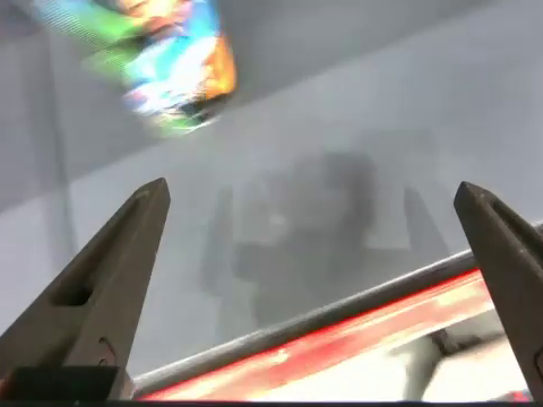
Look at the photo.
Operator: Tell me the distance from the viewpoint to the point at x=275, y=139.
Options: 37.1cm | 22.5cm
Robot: 22.5cm
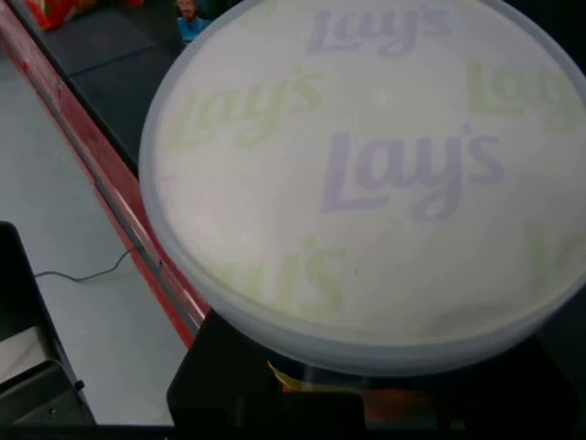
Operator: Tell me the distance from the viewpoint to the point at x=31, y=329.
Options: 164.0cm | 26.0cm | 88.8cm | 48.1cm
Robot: 48.1cm
